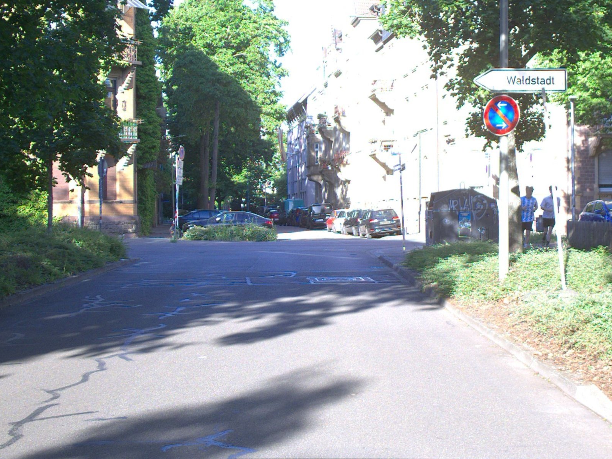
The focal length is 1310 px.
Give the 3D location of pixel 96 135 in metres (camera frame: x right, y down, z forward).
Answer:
(-5.17, -2.30, 32.28)

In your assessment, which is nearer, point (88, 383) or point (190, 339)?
point (88, 383)

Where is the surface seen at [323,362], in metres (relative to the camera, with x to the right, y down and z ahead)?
(0.17, 1.32, 13.17)

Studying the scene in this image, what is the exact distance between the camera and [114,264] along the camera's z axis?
103 ft

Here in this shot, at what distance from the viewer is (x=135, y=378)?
11776 millimetres

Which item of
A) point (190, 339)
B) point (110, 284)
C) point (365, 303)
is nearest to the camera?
point (190, 339)

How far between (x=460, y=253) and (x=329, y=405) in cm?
1699

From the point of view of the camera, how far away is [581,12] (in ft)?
69.6

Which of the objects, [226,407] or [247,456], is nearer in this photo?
[247,456]

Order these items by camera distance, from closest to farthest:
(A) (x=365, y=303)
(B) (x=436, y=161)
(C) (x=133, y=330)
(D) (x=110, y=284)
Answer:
(C) (x=133, y=330)
(A) (x=365, y=303)
(D) (x=110, y=284)
(B) (x=436, y=161)

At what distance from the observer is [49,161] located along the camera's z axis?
109 ft

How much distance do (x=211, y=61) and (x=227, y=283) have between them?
176 feet

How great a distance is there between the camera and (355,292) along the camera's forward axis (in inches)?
938

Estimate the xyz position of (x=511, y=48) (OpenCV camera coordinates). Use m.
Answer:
(3.43, -3.00, 21.87)

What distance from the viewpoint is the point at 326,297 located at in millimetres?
22359

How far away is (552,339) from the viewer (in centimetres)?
1417

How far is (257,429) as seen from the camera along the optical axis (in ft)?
30.3

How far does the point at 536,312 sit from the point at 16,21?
38.6 feet

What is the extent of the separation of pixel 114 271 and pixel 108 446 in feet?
73.7

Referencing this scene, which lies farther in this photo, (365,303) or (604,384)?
(365,303)

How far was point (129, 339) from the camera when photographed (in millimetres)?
15562

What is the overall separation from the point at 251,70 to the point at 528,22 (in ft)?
191

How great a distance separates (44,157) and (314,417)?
24774mm
